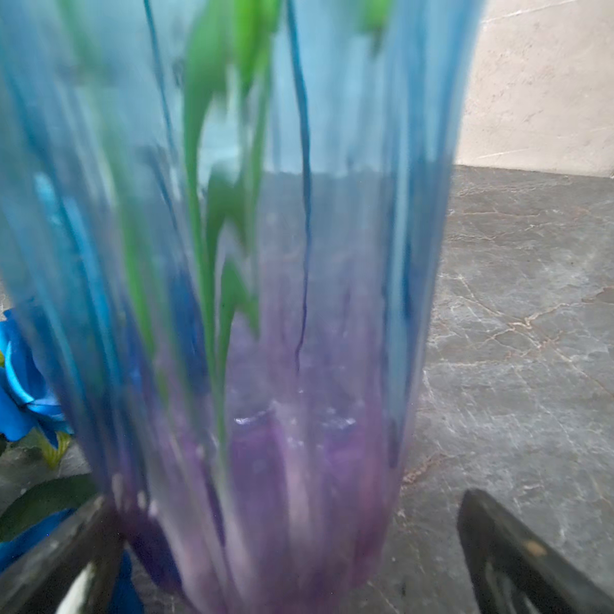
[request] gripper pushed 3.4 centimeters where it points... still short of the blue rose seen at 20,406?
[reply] yes
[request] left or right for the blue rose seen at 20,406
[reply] Looks like left.
